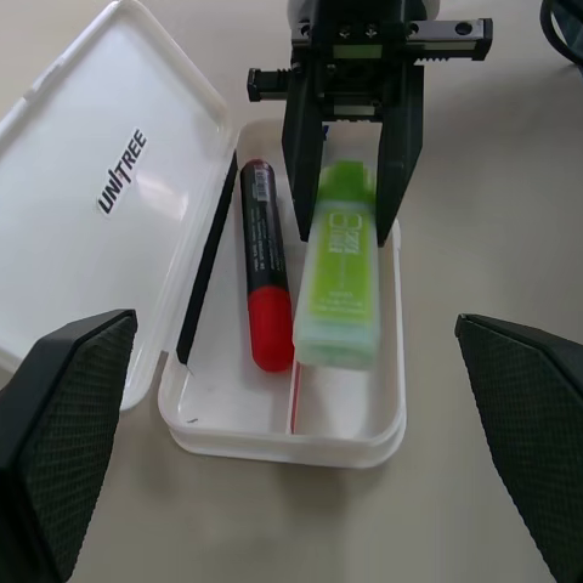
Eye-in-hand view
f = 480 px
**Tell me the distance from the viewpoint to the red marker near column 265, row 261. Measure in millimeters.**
214 millimeters.

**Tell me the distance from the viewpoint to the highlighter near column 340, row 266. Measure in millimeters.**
167 millimeters.

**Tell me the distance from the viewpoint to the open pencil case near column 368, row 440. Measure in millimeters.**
170 millimeters.

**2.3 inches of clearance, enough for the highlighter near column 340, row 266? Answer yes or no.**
Yes.

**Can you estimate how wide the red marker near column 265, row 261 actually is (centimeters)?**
1.8 centimeters.

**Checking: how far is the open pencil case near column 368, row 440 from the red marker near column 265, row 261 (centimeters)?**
8.8 centimeters.

